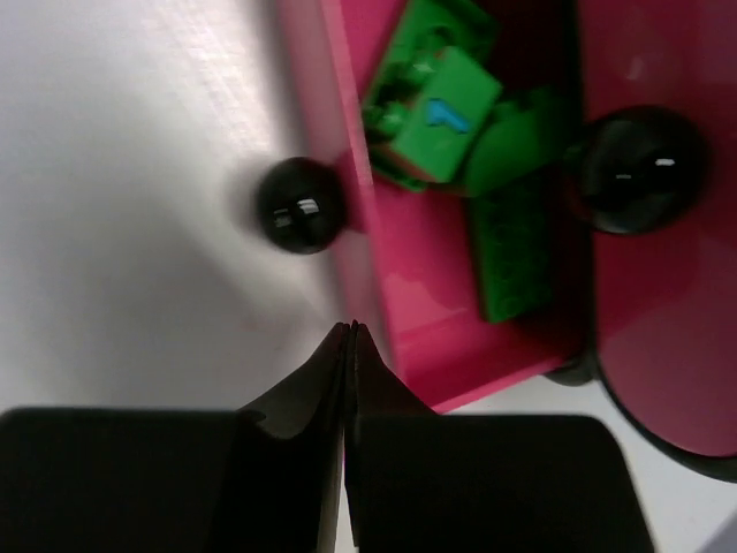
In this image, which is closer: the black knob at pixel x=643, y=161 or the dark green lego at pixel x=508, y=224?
the black knob
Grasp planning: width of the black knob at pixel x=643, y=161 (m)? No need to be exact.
0.03 m
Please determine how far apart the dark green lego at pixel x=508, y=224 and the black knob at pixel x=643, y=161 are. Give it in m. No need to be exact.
0.08 m
